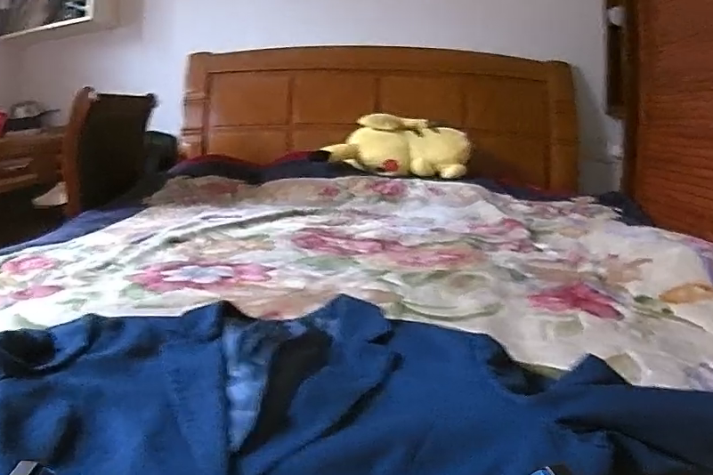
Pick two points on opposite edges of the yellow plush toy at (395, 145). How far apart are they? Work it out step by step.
Real size ≈ 34.6 cm
Opposite edges: (347, 138), (469, 156)
Size in pixels = √((469 − 347)² + (156 − 138)²) = 123 px
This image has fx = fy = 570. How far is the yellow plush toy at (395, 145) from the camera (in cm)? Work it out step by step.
Depth = focal length × real size / size in pixels = 570 × 34.6 / 123 = 160.3 cm
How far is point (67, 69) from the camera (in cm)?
199.0
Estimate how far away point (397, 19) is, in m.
1.804
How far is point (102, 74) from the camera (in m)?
1.981
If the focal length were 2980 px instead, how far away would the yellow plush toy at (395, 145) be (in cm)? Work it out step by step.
Depth = focal length × real size / size in pixels = 2980 × 34.6 / 123 = 838.3 cm
